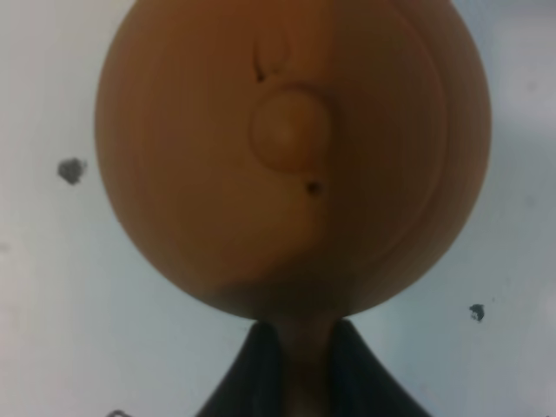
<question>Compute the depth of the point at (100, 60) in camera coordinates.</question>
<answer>That's 19.6cm.</answer>
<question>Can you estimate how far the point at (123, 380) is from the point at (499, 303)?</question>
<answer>Straight line: 17.0cm.</answer>
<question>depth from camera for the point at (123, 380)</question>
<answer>The camera is 21.0cm from the point at (123, 380).</answer>
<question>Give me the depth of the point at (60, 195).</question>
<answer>The depth is 19.8cm.</answer>
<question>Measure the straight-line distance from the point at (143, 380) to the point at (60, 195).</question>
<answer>Straight line: 8.0cm.</answer>
